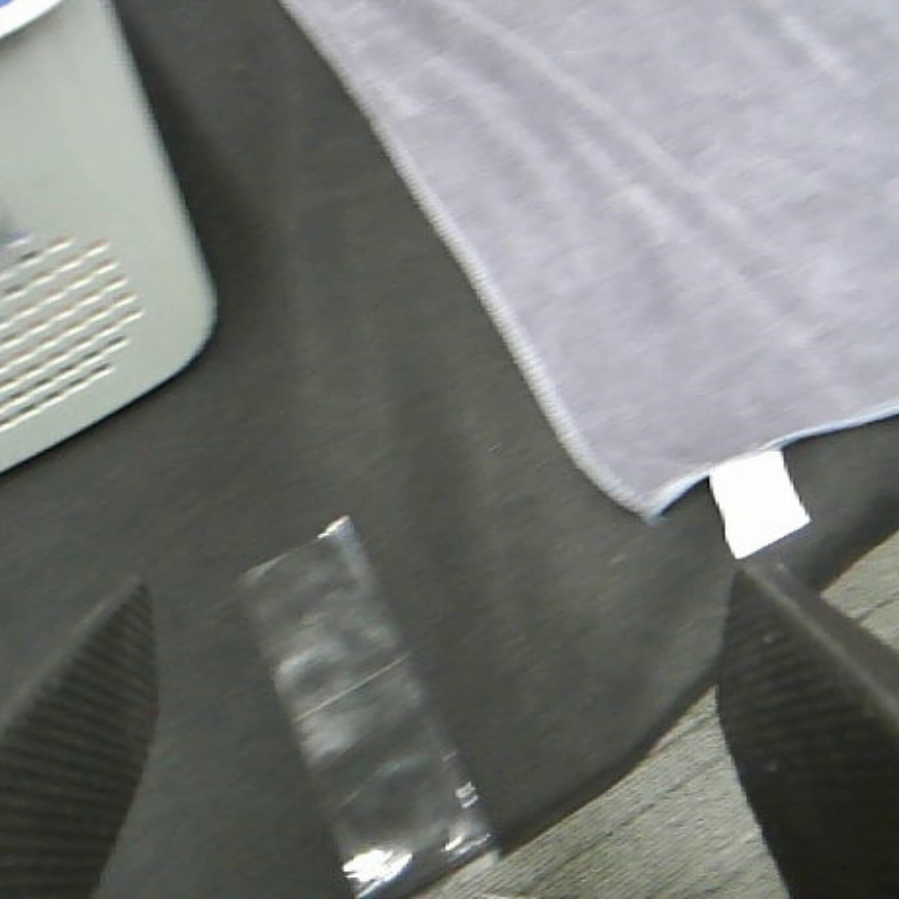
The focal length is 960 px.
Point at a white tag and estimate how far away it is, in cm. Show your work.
Position in the image: (755, 493)
Edge pixels: (738, 459), (773, 542)
Span in the image = √((773 - 738)² + (542 - 459)²) = 90 px
Actual span ≈ 3.5 cm
Distance = focal length × actual span / span in the image = 960 × 3.5 / 90 = 37.3 cm
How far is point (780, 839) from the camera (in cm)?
10.5
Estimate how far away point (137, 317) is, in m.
0.38
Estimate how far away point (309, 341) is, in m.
0.43
